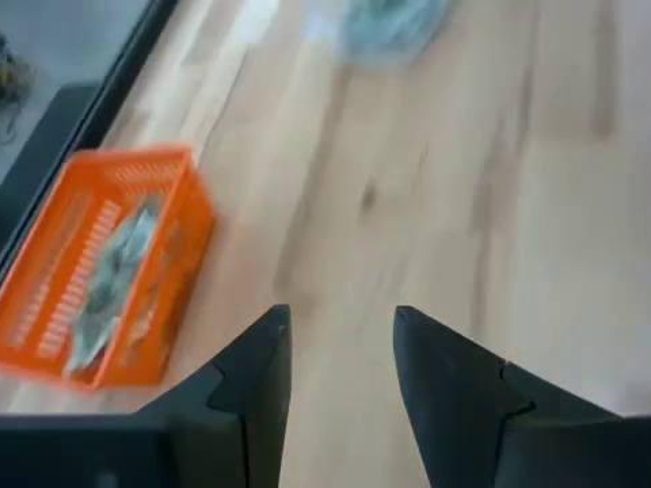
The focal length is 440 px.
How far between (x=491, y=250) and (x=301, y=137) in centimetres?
15.5

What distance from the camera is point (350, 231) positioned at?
0.872 ft

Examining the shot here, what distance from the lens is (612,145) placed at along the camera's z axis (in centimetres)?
23.6

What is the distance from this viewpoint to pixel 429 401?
8.4 cm

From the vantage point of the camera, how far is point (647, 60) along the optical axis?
0.825 ft

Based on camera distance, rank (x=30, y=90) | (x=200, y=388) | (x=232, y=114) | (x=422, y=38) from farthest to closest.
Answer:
(x=30, y=90) > (x=232, y=114) > (x=422, y=38) > (x=200, y=388)

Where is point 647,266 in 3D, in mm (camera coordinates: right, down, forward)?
(145, 10, 204)

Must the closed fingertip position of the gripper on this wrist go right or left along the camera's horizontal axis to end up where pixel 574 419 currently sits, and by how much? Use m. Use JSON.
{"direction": "right", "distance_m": 0.028}

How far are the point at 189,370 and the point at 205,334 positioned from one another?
0.077 feet

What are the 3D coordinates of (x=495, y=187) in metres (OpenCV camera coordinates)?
(0.093, -0.031, 0.247)

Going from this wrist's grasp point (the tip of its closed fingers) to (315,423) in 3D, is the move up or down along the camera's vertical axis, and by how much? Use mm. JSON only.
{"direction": "down", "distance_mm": 71}

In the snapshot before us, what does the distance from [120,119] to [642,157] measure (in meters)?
0.404

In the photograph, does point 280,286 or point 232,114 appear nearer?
point 280,286

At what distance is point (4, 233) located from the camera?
1.820 metres

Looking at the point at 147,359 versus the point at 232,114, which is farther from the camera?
the point at 232,114

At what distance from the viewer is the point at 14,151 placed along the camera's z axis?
2.103 metres

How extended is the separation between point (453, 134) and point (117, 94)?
0.324 meters

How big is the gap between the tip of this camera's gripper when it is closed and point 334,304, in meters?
0.138

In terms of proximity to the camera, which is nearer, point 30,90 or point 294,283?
point 294,283

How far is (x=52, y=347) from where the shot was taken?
286mm

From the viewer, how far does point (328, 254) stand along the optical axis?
264mm

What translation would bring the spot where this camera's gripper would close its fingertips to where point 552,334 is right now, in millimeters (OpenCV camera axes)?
(99, 21, 94)

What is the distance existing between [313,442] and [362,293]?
81mm

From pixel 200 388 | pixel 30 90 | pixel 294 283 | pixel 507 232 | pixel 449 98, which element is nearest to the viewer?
pixel 200 388

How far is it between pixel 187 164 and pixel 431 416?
222 mm

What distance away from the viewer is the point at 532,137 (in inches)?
9.99

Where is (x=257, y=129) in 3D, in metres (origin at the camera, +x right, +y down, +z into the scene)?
(-0.053, -0.088, 0.336)
